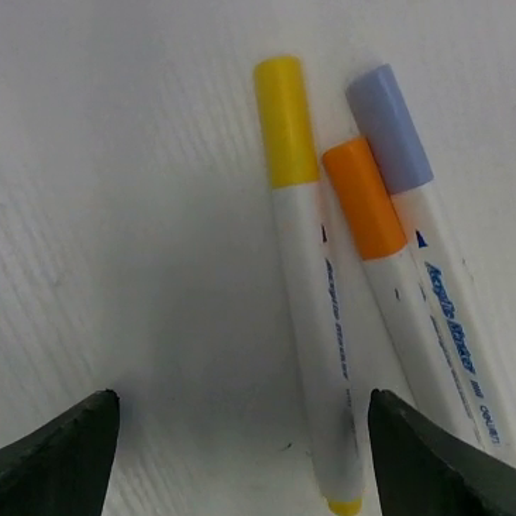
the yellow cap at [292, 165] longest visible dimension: 3.1 cm
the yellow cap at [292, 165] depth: 13.5 cm
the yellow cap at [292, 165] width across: 1.2 cm
